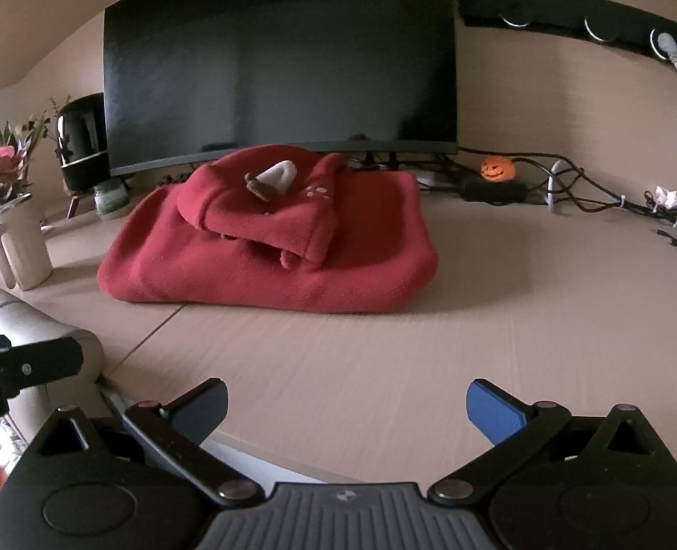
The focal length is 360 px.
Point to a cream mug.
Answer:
(22, 248)

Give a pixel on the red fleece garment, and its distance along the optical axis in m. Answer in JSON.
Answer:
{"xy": [268, 258], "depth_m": 0.318}

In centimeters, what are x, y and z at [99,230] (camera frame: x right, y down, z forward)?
(-46.5, -8.9, 60.8)

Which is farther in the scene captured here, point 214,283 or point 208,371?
point 214,283

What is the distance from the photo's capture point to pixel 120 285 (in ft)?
1.117

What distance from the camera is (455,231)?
45.2cm

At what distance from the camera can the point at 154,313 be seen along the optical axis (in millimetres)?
334

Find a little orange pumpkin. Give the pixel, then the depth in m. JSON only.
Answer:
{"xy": [497, 169], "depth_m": 0.521}

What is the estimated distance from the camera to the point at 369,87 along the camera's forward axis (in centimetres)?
47.6

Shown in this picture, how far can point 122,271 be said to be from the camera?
0.343 meters

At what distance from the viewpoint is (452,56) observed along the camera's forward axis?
41.5cm

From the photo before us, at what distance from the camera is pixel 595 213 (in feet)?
1.589

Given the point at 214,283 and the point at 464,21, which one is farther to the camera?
the point at 464,21

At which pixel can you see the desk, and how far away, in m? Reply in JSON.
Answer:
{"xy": [514, 317], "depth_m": 0.291}

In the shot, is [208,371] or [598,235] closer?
[208,371]

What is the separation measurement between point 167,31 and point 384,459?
0.712m

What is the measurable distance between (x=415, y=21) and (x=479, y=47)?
0.439 feet

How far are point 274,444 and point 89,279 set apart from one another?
384 millimetres

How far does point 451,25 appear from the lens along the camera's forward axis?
39.6 centimetres

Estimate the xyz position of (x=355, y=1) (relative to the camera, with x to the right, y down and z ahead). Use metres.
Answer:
(0.021, -0.388, 0.419)

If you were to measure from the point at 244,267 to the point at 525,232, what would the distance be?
35.1 centimetres

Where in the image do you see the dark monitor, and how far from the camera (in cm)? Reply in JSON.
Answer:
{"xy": [283, 61], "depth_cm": 49.2}
